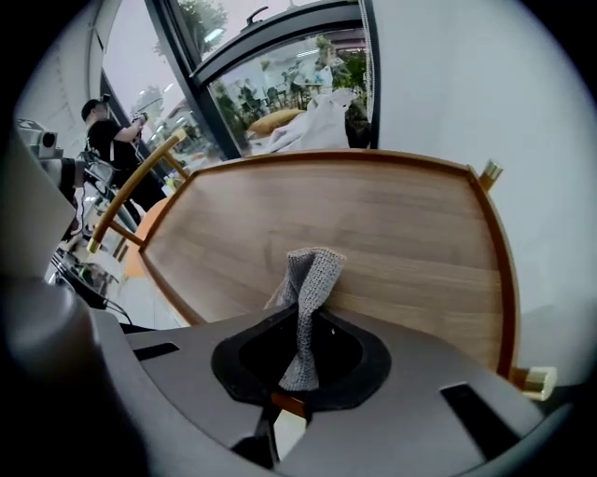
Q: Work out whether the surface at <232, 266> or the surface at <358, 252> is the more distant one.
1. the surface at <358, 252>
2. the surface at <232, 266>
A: 2. the surface at <232, 266>
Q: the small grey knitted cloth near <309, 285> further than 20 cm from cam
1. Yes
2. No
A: 2. No
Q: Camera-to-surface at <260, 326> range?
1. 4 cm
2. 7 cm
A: 2. 7 cm
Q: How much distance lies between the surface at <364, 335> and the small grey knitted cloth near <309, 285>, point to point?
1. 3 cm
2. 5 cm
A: 2. 5 cm
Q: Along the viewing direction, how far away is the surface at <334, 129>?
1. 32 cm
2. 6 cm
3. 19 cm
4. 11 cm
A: 1. 32 cm
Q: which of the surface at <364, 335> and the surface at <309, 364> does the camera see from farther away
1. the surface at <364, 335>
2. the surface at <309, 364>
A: 2. the surface at <309, 364>
